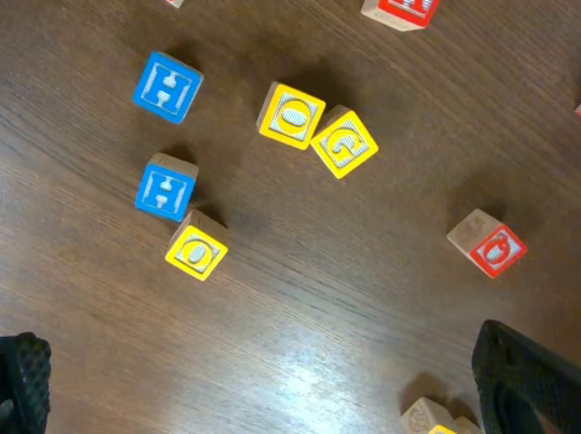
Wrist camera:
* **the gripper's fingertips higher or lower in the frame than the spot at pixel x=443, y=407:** higher
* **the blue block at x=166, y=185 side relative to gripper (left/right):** left
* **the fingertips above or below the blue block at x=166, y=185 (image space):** below
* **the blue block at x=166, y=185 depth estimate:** 244 millimetres
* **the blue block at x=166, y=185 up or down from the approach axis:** down
